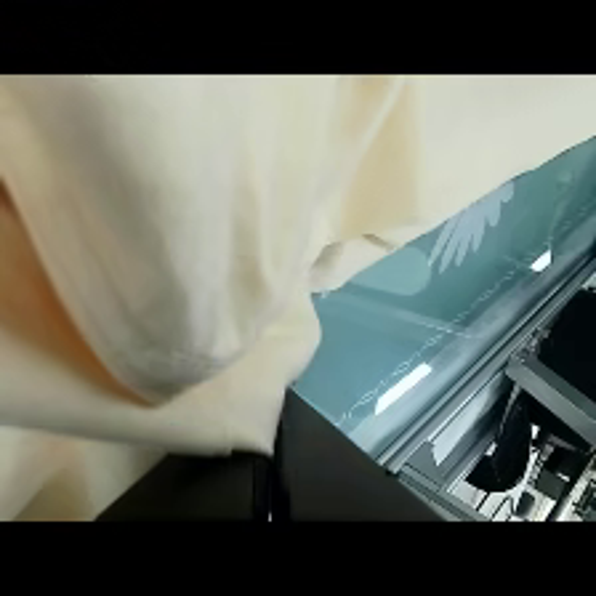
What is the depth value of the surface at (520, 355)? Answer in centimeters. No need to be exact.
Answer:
53 cm
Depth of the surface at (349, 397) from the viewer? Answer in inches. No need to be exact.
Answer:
14 in
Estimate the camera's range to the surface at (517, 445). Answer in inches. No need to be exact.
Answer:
26 in
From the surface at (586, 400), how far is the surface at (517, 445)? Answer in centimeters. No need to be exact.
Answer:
16 cm
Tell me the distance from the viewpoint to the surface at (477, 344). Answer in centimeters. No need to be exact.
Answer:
48 cm
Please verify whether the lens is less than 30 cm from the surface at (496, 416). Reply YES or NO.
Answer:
NO
